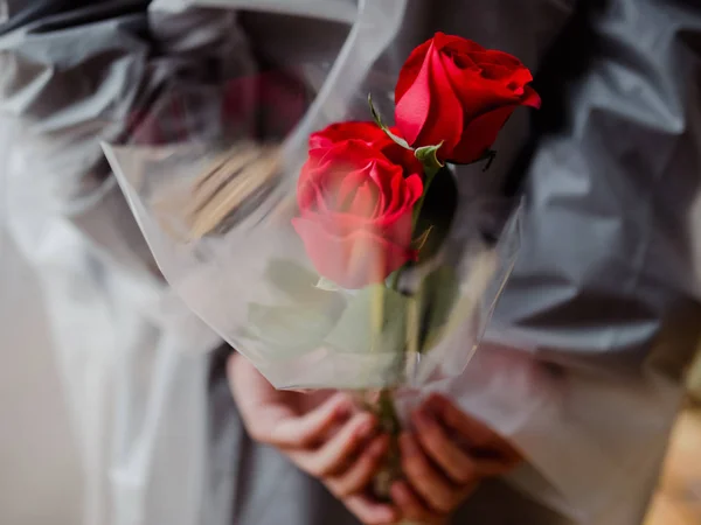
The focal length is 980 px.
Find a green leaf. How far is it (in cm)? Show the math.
Location: (437, 214)
Edges: (424, 261), (449, 169)
Apparent span = sqrt((449 - 424)^2 + (261 - 169)^2) = 95 px
True span: about 4.6 cm
Distance = focal length * true span / apparent span = 980 * 4.6 / 95 = 47.5 cm
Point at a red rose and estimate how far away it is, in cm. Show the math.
Location: (355, 212)
Edges: (346, 140), (365, 285)
Apparent span = sqrt((365 - 346)^2 + (285 - 140)^2) = 146 px
True span: about 6.4 cm
Distance = focal length * true span / apparent span = 980 * 6.4 / 146 = 43.0 cm
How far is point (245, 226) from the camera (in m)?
0.49
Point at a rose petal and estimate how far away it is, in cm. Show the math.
Location: (351, 254)
Edges: (295, 229), (400, 266)
Apparent span = sqrt((400 - 295)^2 + (266 - 229)^2) = 111 px
True span: about 5.0 cm
Distance = focal length * true span / apparent span = 980 * 5.0 / 111 = 44.1 cm
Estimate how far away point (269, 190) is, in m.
0.51
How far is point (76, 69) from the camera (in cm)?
63.1
